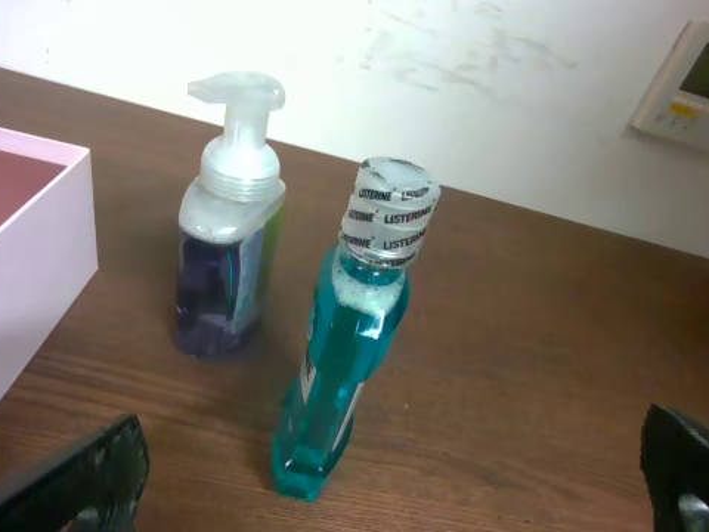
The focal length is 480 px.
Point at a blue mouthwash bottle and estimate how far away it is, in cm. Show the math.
Location: (361, 293)
Edges: (310, 318), (390, 340)
Size in pixels = sqrt((390 - 310)^2 + (340 - 318)^2) = 83 px
Physical size ≈ 3.4 cm
Depth = focal length * physical size / size in pixels = 480 * 3.4 / 83 = 19.7 cm
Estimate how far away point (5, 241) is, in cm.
21.8
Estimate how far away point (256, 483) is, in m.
0.250
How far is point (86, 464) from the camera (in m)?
0.076
